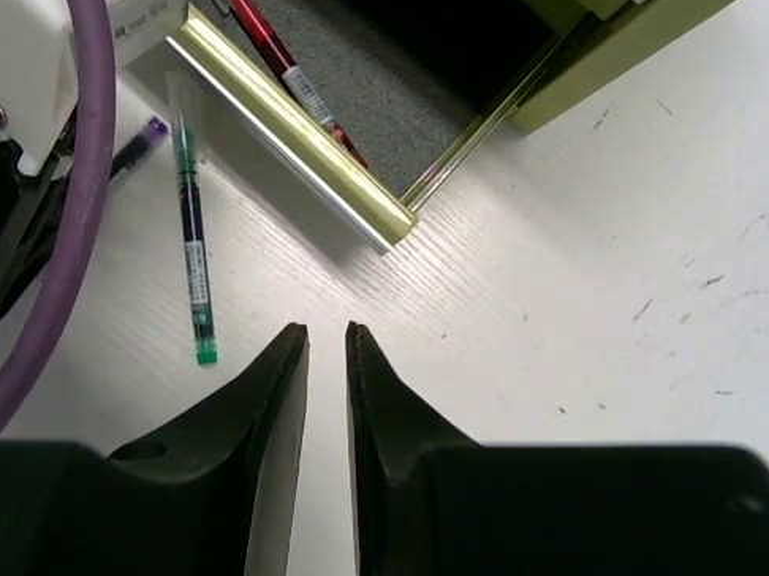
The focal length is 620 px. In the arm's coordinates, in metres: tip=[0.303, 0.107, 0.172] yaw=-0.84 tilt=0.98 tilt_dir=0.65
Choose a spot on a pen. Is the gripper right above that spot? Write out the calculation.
Pen: at (182, 138)
Where the gripper would land: (302, 331)
Error right in the image: about -0.060 m
Error up in the image: about 0.092 m
Image right, in the arm's axes = (cos(yaw), sin(yaw)) = (cos(-0.84), sin(-0.84)) = (0.667, -0.745)
Image up, in the arm's axes = (-sin(yaw), cos(yaw)) = (0.745, 0.667)
Move = error right * image right + error up * image up = -0.060 * (0.667, -0.745) + 0.092 * (0.745, 0.667) = (0.029, 0.106) m
New position = tip + move = (0.303, 0.107) + (0.029, 0.106) = (0.332, 0.213) m
Distance to move = sqrt(0.029^2 + 0.106^2) = 0.110 m
Lined up (within 0.02 m)? 0.110 >= 0.02, so no
